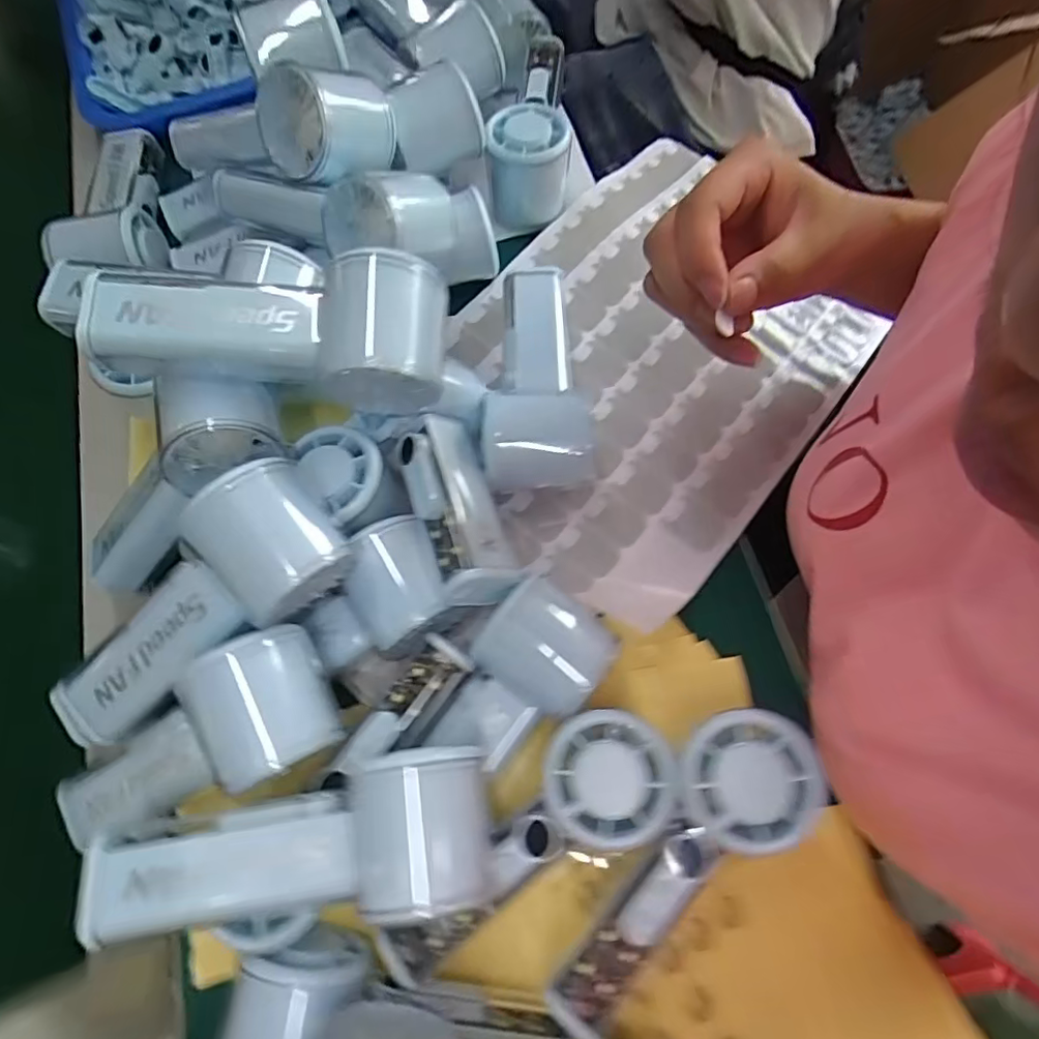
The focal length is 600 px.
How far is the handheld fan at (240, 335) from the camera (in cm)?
27.7
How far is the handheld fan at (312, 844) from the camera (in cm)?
25.1
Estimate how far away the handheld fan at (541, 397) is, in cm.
36.9
